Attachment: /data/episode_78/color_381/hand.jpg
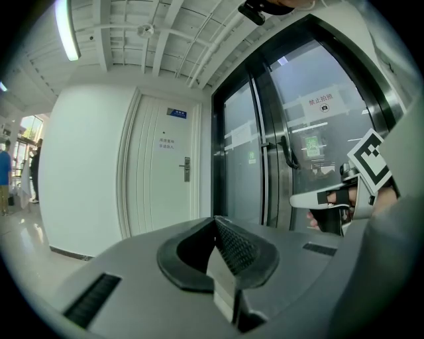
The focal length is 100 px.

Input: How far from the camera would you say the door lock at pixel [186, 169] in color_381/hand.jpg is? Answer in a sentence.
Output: The image puts the door lock at pixel [186, 169] in color_381/hand.jpg at a depth of 134.1 centimetres.
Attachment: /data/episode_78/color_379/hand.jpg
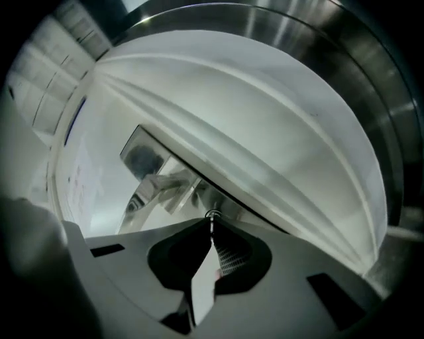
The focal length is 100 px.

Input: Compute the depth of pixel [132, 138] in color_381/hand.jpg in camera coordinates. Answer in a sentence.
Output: Seen from the camera, pixel [132, 138] in color_381/hand.jpg lies at a depth of 100.2 centimetres.
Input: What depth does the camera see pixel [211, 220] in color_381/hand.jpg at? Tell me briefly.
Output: Pixel [211, 220] in color_381/hand.jpg sits 9.6 centimetres from the camera.
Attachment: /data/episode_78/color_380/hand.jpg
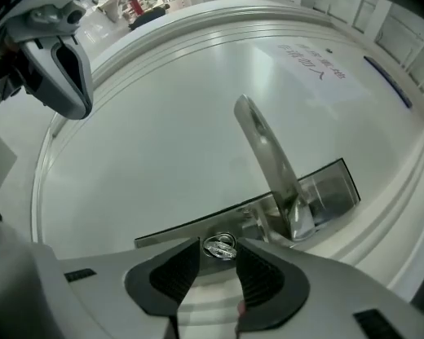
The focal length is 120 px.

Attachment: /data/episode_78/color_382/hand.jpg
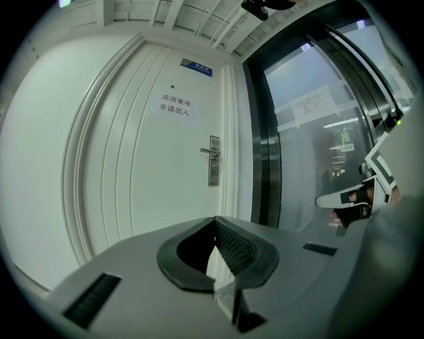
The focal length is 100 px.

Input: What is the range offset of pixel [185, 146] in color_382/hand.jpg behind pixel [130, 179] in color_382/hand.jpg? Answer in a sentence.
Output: From the camera, pixel [185, 146] in color_382/hand.jpg is more distant than pixel [130, 179] in color_382/hand.jpg by 15.4 centimetres.
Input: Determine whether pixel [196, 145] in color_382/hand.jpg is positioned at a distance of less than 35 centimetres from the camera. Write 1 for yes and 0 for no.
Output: 0
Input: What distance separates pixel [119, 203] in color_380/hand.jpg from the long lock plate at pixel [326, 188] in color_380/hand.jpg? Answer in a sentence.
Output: The segment joining pixel [119, 203] in color_380/hand.jpg and the long lock plate at pixel [326, 188] in color_380/hand.jpg has a length of 31.7 centimetres.
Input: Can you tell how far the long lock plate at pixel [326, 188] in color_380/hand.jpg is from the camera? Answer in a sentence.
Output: The long lock plate at pixel [326, 188] in color_380/hand.jpg is at a depth of 12.0 centimetres.
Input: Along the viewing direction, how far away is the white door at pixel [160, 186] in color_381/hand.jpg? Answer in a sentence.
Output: The z-distance from the camera to the white door at pixel [160, 186] in color_381/hand.jpg is 115.3 centimetres.
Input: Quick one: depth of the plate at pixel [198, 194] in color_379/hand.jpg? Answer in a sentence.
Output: The plate at pixel [198, 194] in color_379/hand.jpg is at a depth of 12.2 centimetres.
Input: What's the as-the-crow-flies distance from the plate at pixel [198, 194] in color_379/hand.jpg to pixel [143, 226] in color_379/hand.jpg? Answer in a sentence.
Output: The distance of the plate at pixel [198, 194] in color_379/hand.jpg from pixel [143, 226] in color_379/hand.jpg is about 12.2 centimetres.
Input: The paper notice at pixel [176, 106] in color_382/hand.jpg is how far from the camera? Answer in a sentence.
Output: The distance between the lens and the paper notice at pixel [176, 106] in color_382/hand.jpg is 54.9 centimetres.
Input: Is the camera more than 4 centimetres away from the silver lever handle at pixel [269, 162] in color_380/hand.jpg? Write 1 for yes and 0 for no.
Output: 1
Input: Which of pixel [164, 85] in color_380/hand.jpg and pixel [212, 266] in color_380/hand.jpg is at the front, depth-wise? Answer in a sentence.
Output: Out of pixel [164, 85] in color_380/hand.jpg and pixel [212, 266] in color_380/hand.jpg, closest to the camera is pixel [212, 266] in color_380/hand.jpg.
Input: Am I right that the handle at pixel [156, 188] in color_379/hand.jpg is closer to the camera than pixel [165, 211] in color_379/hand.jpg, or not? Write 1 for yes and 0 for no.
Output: 1
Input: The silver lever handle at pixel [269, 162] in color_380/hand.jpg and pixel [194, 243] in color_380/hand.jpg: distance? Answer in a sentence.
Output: The direct distance between the silver lever handle at pixel [269, 162] in color_380/hand.jpg and pixel [194, 243] in color_380/hand.jpg works out to 8.7 centimetres.
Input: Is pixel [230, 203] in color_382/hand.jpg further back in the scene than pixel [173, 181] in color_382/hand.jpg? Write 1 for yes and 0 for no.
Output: 1
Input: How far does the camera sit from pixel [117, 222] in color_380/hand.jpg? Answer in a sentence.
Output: Pixel [117, 222] in color_380/hand.jpg appears at a camera distance of 17.2 centimetres.
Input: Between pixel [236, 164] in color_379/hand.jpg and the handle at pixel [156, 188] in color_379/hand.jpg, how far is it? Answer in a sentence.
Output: The distance of the handle at pixel [156, 188] in color_379/hand.jpg from pixel [236, 164] in color_379/hand.jpg is about 7.9 centimetres.
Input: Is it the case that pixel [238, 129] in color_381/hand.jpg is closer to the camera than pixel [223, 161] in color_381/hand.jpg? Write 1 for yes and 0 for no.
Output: 1
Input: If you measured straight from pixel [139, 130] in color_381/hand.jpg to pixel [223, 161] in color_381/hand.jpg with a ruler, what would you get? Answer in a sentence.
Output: The distance of pixel [139, 130] in color_381/hand.jpg from pixel [223, 161] in color_381/hand.jpg is about 121.5 centimetres.
